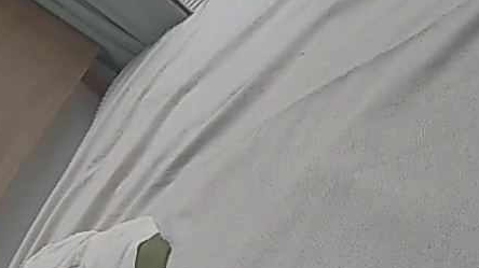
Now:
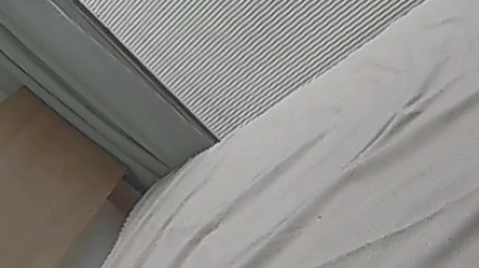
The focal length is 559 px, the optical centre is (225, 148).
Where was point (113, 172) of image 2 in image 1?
[88, 52]
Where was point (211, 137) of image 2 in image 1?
[187, 10]
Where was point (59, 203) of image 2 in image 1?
[34, 84]
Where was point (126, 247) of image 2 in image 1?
[103, 123]
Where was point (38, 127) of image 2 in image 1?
[6, 10]
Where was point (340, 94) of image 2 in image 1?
out of view
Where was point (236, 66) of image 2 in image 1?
out of view
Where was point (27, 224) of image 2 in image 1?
[0, 108]
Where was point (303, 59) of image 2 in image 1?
out of view
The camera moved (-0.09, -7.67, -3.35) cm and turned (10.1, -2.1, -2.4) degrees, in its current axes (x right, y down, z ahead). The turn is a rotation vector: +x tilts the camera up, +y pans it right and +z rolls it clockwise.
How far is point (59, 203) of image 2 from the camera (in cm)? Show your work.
Match in image 1: (34, 84)
Lens distortion: too large to triangulate
Depth by eye ≈ 141.1 cm
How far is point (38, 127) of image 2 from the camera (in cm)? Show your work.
Match in image 1: (6, 10)
Lens distortion: too large to triangulate
Depth by eye ≈ 150.1 cm
